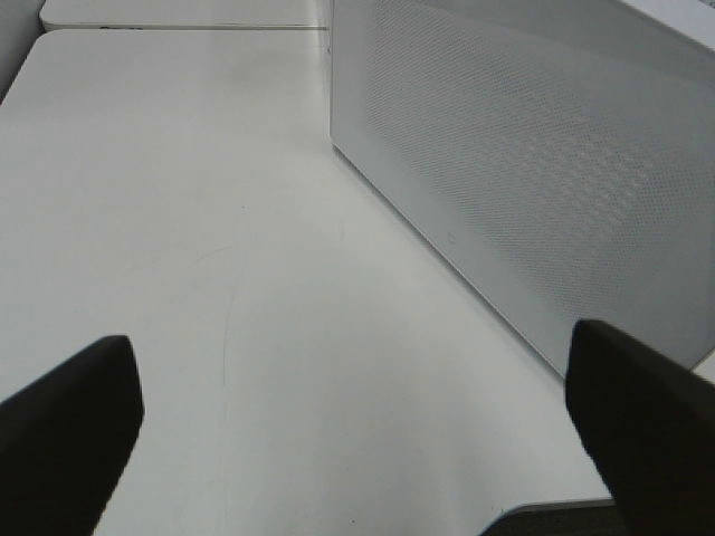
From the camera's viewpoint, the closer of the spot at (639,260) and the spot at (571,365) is the spot at (571,365).
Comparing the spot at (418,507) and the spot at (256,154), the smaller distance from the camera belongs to the spot at (418,507).
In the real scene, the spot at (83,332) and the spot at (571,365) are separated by 374mm, point to point.
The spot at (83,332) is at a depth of 402mm.
